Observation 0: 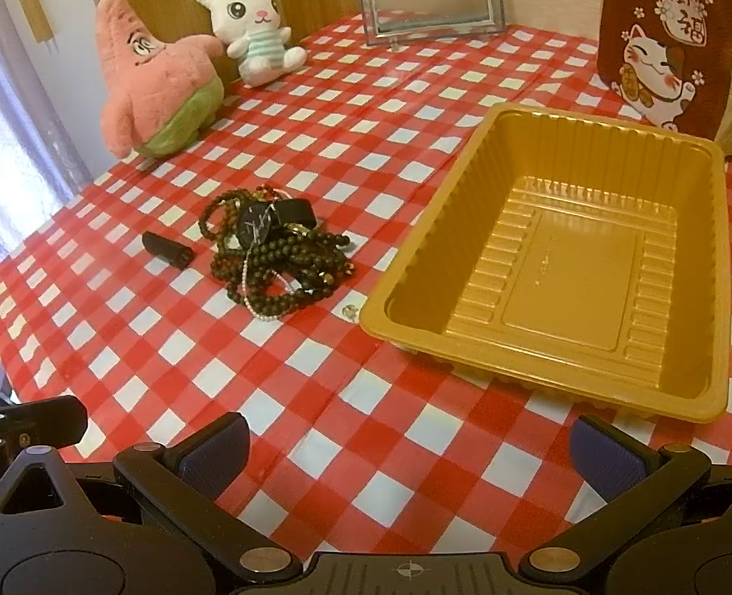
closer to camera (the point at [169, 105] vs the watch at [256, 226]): The watch at [256, 226]
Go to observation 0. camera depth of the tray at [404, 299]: 0.304 m
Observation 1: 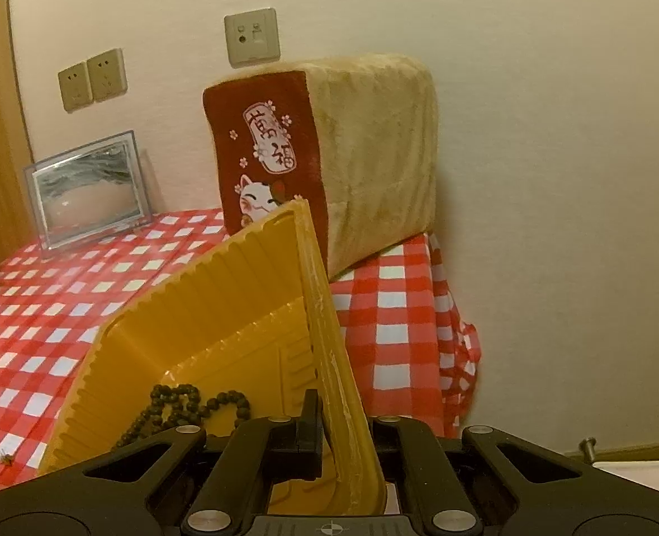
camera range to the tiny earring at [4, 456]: 0.244 m
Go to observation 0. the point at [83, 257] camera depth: 0.501 m
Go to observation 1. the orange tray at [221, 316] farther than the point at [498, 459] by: 0.239 m
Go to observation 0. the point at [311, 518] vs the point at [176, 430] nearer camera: The point at [311, 518]
